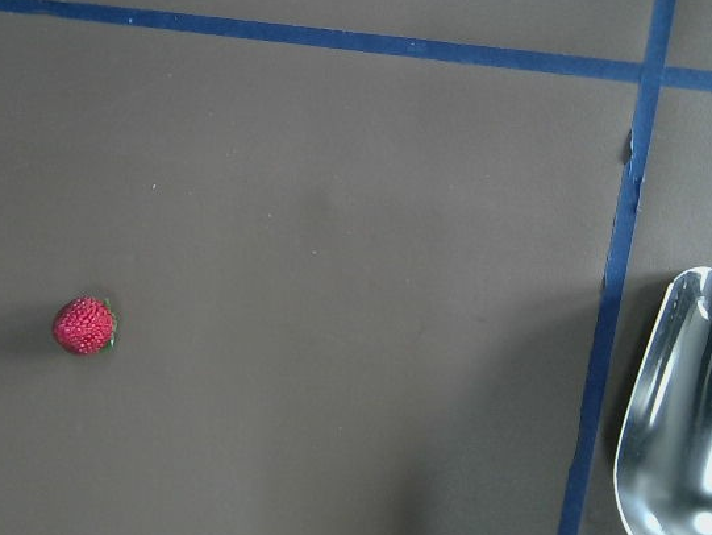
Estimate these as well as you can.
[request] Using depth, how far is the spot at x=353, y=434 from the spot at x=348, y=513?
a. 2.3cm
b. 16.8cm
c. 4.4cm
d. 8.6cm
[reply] c. 4.4cm
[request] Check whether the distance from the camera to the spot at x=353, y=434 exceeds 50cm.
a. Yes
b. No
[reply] b. No
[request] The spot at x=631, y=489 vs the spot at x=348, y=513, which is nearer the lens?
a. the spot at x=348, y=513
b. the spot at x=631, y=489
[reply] b. the spot at x=631, y=489
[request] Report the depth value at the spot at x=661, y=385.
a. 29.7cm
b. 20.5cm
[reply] a. 29.7cm
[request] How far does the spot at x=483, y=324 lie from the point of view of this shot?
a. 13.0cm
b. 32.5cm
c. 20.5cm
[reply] b. 32.5cm
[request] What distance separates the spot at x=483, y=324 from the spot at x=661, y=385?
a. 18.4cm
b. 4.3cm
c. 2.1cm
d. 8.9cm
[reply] d. 8.9cm
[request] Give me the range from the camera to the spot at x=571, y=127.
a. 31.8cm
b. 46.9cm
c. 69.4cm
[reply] a. 31.8cm
